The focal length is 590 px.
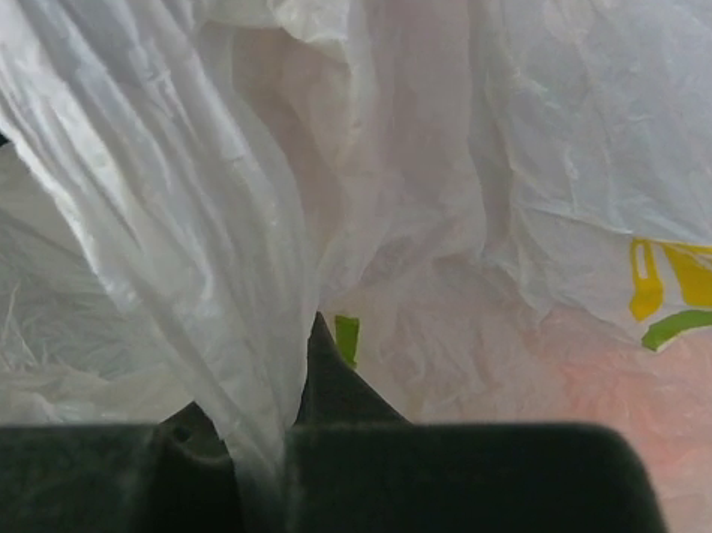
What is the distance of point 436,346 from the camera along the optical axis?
0.193 m

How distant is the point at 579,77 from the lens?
18.0 centimetres

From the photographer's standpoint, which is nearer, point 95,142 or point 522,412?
point 95,142

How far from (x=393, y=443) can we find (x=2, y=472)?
2.2 cm

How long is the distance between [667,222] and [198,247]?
15.7cm

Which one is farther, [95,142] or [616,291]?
[616,291]

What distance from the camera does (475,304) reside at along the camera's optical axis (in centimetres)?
19.3

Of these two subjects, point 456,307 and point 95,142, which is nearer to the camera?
point 95,142

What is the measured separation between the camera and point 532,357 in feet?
0.646

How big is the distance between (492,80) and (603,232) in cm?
5.9

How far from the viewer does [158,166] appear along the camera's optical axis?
0.078m

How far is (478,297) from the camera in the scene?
0.633 feet

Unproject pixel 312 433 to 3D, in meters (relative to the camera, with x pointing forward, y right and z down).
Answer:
(0.035, -0.003, 0.010)

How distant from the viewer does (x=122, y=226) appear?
0.077 m

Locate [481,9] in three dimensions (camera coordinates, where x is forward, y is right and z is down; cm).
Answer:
(17.5, 3.8, -7.7)

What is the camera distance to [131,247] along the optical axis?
0.077m

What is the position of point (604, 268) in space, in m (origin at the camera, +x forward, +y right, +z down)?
(0.190, 0.079, 0.001)

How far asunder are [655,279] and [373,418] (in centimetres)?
14.2

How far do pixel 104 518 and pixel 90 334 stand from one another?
17.4 centimetres

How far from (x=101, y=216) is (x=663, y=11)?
17.4 centimetres

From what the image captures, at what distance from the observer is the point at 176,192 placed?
0.078 m
